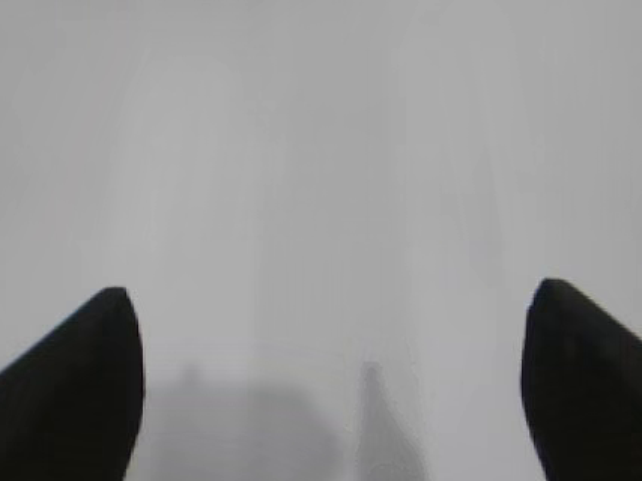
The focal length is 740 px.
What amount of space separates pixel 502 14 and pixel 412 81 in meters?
0.068

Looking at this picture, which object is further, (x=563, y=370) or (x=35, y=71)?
(x=35, y=71)

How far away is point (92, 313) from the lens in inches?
4.28

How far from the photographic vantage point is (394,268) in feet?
1.103

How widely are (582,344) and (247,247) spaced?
251mm

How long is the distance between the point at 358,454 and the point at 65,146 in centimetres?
19.6

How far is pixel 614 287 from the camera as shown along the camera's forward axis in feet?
1.104

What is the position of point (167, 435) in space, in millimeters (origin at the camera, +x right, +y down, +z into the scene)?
(-61, 78, 306)

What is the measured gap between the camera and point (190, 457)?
0.303 m

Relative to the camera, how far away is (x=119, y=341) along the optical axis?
0.110m

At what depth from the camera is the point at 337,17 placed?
386 millimetres

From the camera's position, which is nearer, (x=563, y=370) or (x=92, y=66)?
(x=563, y=370)

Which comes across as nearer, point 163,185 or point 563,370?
point 563,370

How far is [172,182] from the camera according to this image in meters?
0.349

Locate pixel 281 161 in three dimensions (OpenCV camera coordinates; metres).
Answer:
(-0.019, -0.038, 0.355)

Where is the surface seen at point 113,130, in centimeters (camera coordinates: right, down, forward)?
(-10.0, -5.4, 35.8)

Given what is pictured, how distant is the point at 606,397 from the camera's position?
0.297 ft

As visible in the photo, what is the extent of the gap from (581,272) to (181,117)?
0.204 meters

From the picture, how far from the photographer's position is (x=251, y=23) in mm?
383

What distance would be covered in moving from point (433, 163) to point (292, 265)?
0.087 m
